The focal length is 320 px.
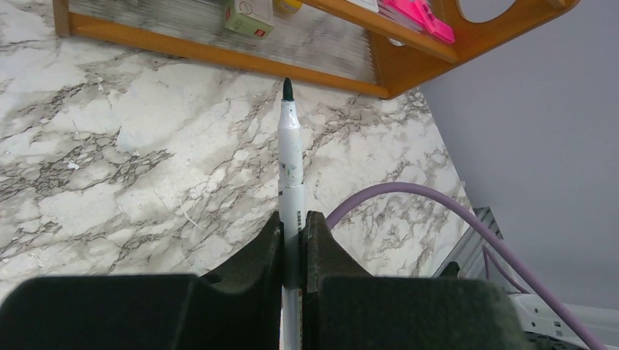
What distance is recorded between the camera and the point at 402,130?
624mm

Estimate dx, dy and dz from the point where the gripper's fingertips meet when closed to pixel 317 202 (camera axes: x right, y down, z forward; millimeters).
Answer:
(14, 15, 312)

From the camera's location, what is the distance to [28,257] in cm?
26.4

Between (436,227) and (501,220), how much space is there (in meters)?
0.236

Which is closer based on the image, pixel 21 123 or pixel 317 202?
pixel 21 123

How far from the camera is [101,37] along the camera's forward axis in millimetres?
315

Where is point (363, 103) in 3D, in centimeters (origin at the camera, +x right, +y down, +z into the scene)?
(9.2, -13.5, 56.9)

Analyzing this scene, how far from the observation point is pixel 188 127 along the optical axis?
1.209ft

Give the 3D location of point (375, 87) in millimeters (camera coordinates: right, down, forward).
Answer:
(111, -161, 555)

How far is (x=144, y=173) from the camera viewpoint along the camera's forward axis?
33.1cm

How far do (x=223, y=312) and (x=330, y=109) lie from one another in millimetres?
494

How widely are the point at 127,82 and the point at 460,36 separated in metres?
0.455

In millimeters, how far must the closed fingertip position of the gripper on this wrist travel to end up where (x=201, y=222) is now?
240

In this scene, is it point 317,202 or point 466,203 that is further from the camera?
point 466,203

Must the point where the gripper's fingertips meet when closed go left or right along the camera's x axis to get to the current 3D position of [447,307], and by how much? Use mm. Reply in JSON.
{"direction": "right", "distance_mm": 21}

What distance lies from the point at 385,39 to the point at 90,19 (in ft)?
1.509

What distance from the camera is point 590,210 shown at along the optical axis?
24.20 inches

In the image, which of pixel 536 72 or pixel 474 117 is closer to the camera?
pixel 536 72

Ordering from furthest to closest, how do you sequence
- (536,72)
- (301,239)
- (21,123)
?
(536,72), (21,123), (301,239)

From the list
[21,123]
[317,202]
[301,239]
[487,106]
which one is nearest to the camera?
[301,239]

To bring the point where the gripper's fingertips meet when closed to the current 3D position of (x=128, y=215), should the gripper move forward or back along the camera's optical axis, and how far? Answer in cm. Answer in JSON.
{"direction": "forward", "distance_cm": 16.5}

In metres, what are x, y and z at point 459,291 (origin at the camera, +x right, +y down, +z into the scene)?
(0.015, 0.012, 0.033)

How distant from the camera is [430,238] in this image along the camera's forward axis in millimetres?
608

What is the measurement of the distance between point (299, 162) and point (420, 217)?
0.542m

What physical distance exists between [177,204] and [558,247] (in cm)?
77.2

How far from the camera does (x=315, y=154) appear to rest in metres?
0.477

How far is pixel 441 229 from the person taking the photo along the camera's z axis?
639mm
